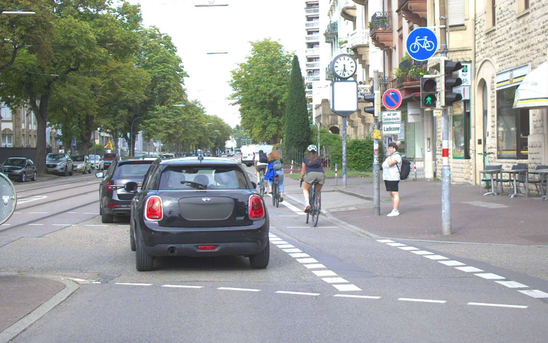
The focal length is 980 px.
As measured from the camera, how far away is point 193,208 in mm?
11578

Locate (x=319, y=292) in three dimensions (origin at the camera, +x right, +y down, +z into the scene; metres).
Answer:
(0.49, 1.30, 10.62)

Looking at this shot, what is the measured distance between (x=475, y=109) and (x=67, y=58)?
3182 centimetres

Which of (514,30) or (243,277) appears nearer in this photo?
(243,277)

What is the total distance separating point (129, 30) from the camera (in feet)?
210

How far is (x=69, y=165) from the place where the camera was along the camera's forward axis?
68.8m

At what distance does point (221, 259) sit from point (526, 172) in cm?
1640

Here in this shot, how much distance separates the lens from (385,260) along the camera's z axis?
1363 cm

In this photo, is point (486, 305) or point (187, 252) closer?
point (486, 305)

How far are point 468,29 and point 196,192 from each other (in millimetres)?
24045

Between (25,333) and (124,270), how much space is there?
176 inches

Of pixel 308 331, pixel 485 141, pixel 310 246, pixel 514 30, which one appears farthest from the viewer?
pixel 485 141

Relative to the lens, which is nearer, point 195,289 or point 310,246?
point 195,289

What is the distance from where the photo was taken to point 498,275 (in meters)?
12.0

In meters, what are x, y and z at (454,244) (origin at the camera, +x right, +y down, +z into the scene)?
(2.96, 1.19, 16.11)

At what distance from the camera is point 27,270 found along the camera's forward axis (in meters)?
12.4

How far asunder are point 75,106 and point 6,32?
28.8m

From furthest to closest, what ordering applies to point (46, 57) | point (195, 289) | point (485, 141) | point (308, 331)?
point (46, 57), point (485, 141), point (195, 289), point (308, 331)

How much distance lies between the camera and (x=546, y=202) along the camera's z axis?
77.6 feet

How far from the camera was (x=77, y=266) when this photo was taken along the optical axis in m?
12.8

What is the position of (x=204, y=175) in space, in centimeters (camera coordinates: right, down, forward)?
(-103, 5, 1446)

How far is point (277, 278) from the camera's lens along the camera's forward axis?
11954 millimetres

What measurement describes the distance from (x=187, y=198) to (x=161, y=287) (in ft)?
4.11
